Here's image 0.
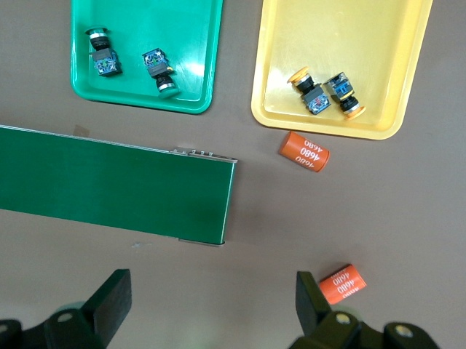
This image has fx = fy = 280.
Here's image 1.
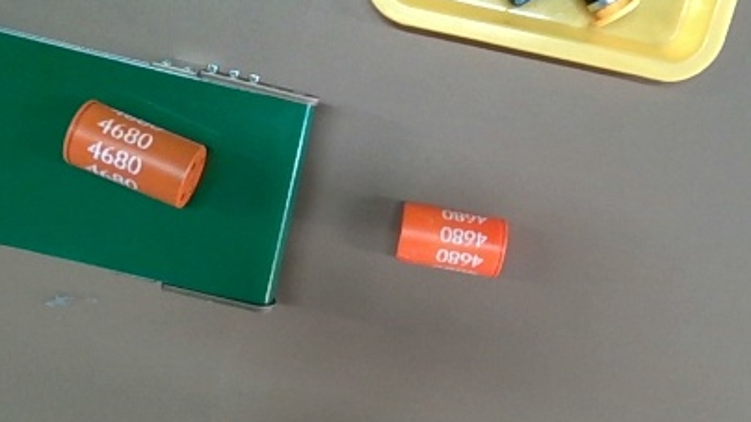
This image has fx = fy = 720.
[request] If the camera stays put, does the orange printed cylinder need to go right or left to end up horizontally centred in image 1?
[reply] right
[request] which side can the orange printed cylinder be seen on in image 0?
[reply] right
